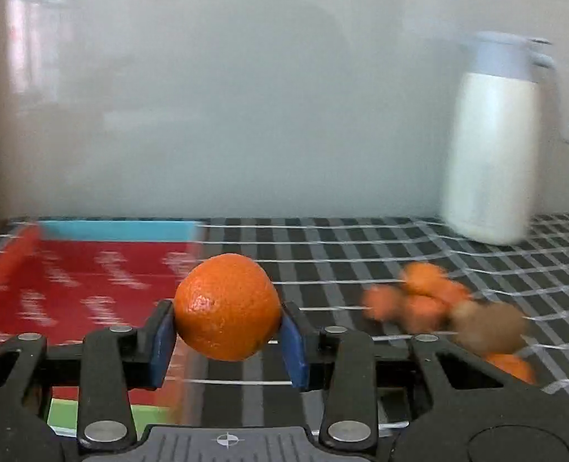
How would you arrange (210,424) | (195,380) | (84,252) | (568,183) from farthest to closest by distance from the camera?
(568,183), (84,252), (195,380), (210,424)

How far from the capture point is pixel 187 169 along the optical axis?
21.29 inches

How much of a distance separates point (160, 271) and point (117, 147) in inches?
9.26

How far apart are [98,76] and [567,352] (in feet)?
2.013

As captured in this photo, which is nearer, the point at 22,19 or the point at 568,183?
the point at 22,19

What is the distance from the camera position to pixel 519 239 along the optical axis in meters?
0.483

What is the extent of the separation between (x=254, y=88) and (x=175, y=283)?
277 millimetres

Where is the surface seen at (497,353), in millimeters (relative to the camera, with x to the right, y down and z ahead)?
(154, 87, 261)

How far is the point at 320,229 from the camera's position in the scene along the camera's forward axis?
519 millimetres

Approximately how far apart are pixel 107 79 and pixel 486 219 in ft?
1.699

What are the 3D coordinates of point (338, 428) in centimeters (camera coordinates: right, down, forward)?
(1.0, 3.4, 6.5)

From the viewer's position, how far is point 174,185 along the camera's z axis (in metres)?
0.547

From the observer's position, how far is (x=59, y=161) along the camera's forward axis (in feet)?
1.717

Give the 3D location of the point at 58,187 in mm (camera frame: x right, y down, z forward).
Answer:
(-324, -62, 535)

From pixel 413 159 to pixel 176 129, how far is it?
1.065 ft

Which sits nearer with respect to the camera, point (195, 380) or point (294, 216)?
point (195, 380)

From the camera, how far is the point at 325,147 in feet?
1.783

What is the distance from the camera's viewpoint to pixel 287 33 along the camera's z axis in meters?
0.490

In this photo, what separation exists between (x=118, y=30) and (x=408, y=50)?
0.389m

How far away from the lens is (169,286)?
1.203ft

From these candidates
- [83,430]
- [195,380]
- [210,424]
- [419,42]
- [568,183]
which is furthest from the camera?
[568,183]

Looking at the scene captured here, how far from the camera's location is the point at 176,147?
1.740 ft

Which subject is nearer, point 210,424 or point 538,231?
point 210,424
